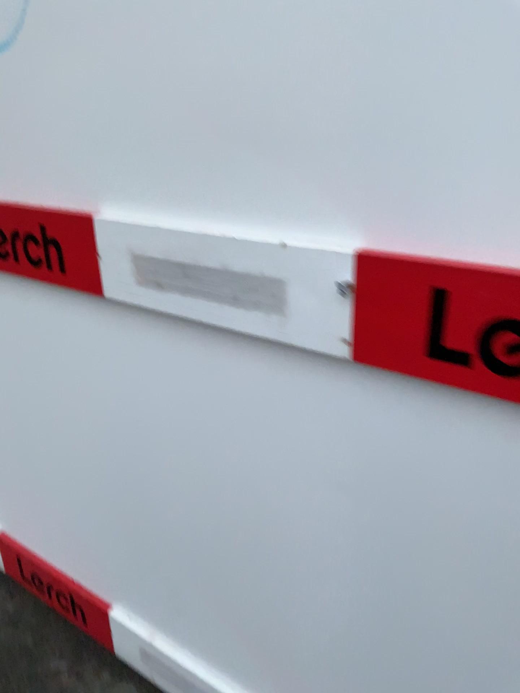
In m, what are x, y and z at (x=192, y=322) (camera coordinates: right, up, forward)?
(-0.11, 0.03, 0.93)

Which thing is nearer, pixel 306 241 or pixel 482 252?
pixel 482 252

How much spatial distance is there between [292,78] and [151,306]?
0.43 meters

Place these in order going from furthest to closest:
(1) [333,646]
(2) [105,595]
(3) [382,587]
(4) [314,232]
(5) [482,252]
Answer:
(2) [105,595], (1) [333,646], (3) [382,587], (4) [314,232], (5) [482,252]

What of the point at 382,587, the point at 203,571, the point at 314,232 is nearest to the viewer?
the point at 314,232

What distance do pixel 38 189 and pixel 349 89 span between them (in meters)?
0.66

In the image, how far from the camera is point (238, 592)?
1.11m

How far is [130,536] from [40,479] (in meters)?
0.34

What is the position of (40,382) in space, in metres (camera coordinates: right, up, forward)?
(-0.50, -0.10, 1.32)

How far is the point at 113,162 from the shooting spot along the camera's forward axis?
3.06 ft

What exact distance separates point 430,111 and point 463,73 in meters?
0.05

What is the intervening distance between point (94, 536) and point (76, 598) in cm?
27

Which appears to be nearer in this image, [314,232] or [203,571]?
[314,232]

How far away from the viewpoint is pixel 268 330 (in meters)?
0.82

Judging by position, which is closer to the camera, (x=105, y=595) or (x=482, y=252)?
(x=482, y=252)

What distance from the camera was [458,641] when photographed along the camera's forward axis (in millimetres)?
827

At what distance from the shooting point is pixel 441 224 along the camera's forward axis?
0.65 meters

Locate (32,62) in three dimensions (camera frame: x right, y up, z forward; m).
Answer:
(-0.38, 0.47, 0.98)

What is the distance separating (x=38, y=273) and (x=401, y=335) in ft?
2.53

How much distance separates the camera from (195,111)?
2.63ft

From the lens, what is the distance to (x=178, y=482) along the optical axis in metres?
1.12

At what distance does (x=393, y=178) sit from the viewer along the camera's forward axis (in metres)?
0.66

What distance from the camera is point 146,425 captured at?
1119mm
